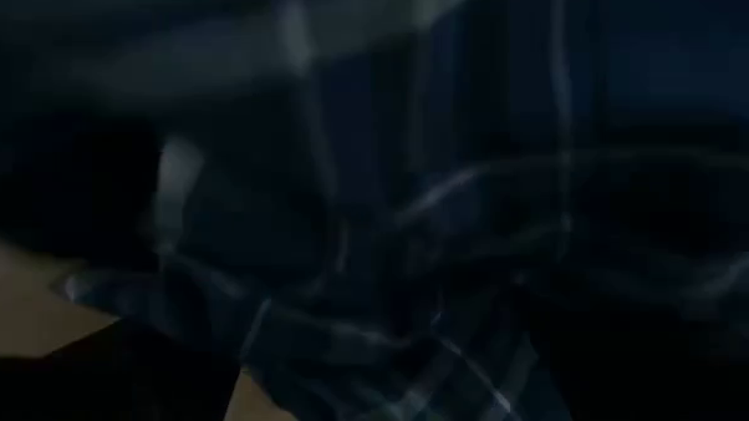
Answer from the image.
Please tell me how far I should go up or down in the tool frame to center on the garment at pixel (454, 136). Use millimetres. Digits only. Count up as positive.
32

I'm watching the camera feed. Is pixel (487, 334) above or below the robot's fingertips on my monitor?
below

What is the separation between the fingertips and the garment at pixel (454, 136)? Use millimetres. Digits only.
45

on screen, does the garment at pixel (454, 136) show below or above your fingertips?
above

